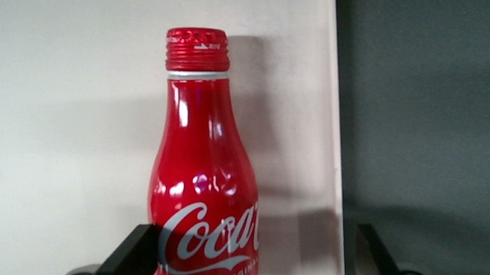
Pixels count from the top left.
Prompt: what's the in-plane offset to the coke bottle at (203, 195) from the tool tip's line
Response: Left by 0.018 metres; up by 0.024 metres

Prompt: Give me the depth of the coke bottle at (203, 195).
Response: Approx. 0.134 metres

